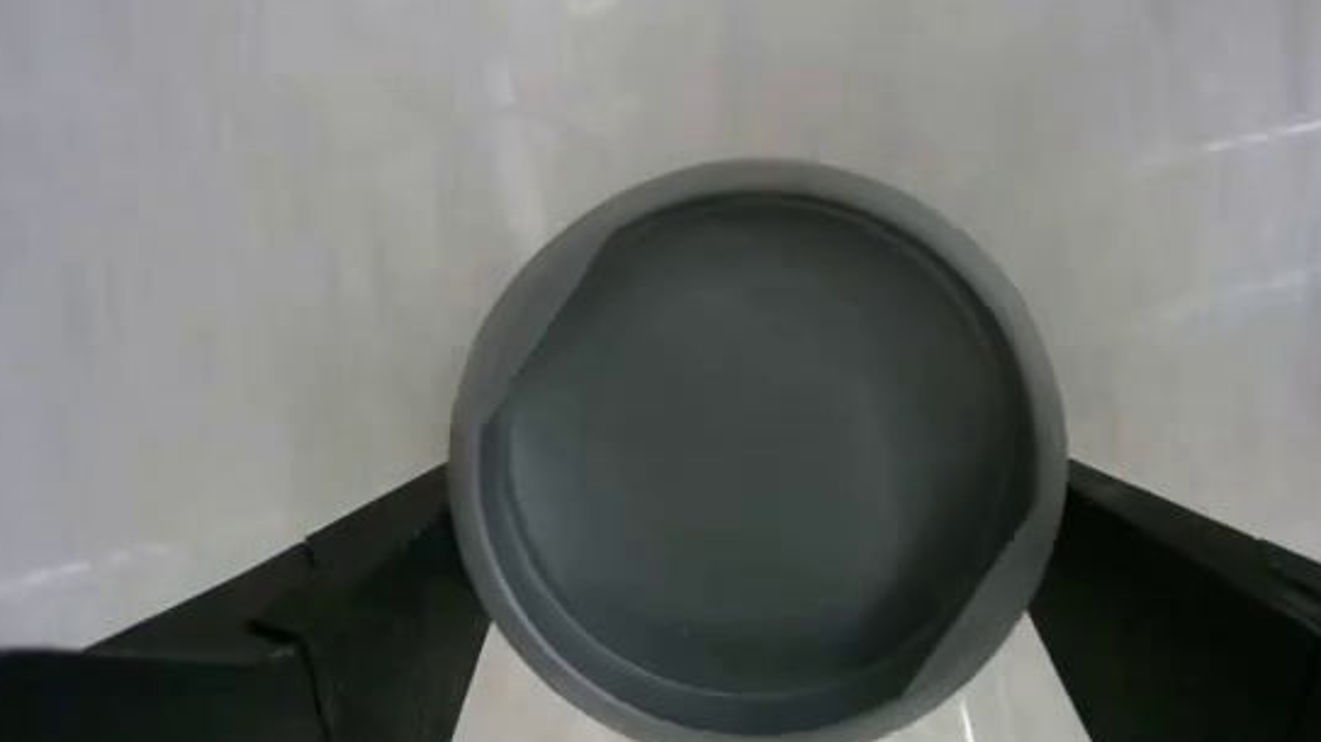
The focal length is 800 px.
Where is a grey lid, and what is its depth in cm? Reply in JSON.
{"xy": [760, 453], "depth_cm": 9.4}
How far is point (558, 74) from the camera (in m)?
0.14
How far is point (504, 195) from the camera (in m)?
0.14
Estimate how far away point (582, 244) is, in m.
0.09
